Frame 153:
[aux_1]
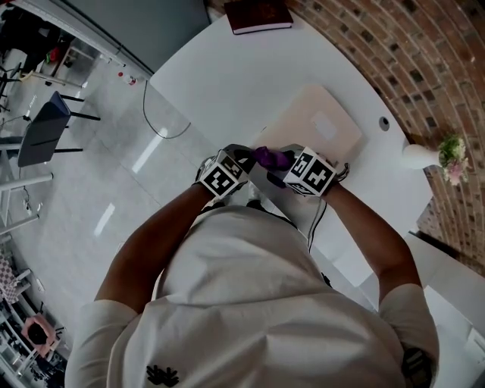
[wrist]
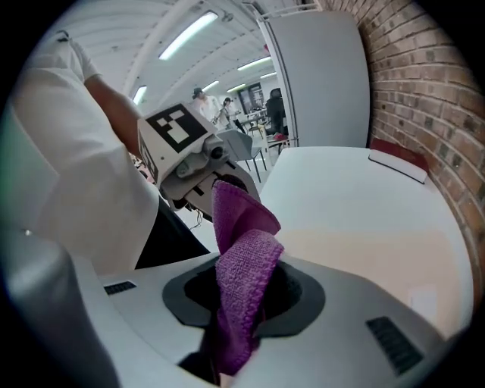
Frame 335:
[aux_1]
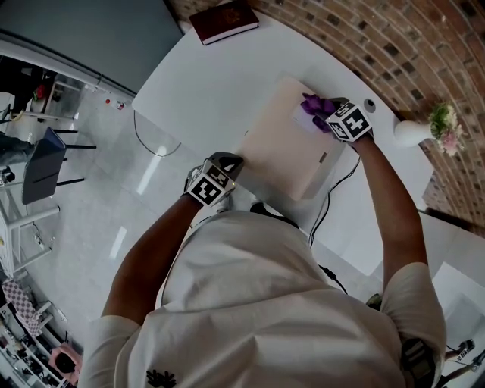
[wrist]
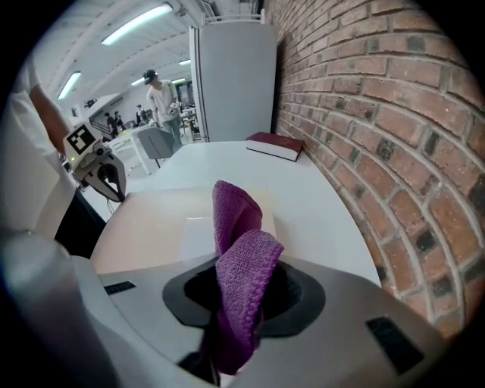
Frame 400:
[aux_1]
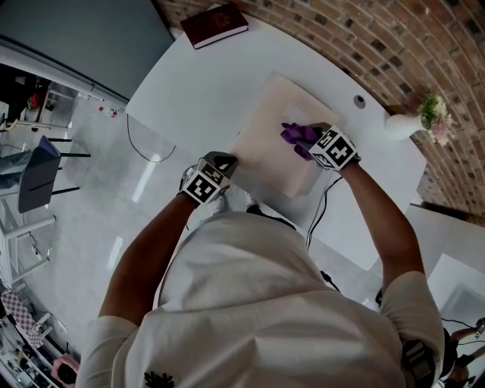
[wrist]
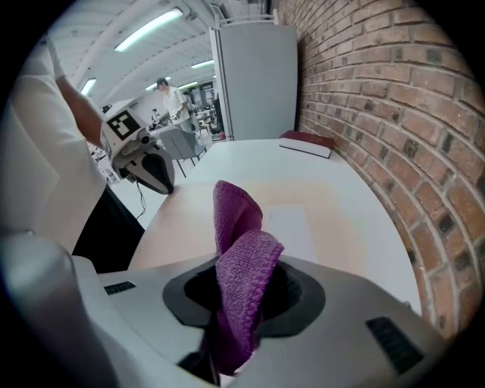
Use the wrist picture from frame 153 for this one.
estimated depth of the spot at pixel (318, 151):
40.3 centimetres
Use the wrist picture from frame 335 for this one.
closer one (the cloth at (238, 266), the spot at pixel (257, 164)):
the cloth at (238, 266)
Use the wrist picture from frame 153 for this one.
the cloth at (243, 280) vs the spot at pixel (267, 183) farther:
the spot at pixel (267, 183)
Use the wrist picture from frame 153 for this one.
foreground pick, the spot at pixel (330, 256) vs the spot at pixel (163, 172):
the spot at pixel (163, 172)
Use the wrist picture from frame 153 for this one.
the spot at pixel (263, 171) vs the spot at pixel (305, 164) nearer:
the spot at pixel (305, 164)
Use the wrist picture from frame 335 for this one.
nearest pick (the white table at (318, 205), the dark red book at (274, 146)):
the white table
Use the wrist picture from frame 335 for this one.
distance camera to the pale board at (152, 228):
14.9 centimetres
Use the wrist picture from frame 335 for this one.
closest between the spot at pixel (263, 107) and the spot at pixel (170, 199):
the spot at pixel (170, 199)
